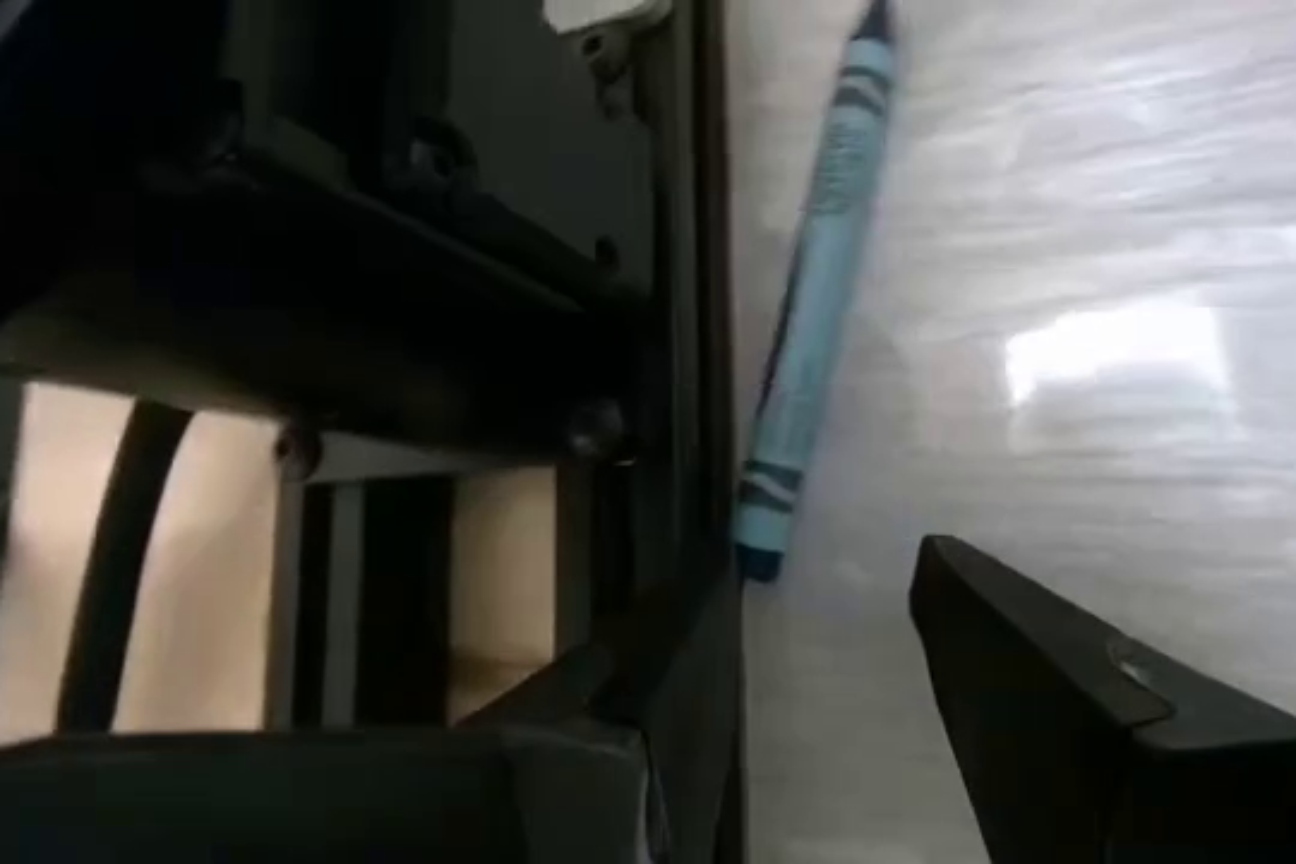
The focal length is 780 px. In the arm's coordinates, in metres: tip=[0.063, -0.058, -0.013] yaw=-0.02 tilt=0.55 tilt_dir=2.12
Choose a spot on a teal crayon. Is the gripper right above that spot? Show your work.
Teal crayon: at (836, 214)
Spot straight below the gripper: (832, 573)
Offset right in the picture ≈ 0.002 m
Offset up in the picture ≈ 0.051 m
Picture right, in the arm's axes = (cos(yaw), sin(yaw)) = (cos(-0.02), sin(-0.02)) = (1.000, -0.020)
Picture up, in the arm's axes = (-sin(yaw), cos(yaw)) = (0.020, 1.000)
Move = offset right × picture right + offset up × picture up = 0.002 × (1.000, -0.020) + 0.051 × (0.020, 1.000) = (0.003, 0.051) m
Goal = tip + move = (0.063, -0.058) + (0.003, 0.051) = (0.066, -0.007) m
Distance to move = √(0.003² + 0.051²) = 0.051 m
Lined up (within 0.02 m)? 0.051 ≥ 0.02, so no
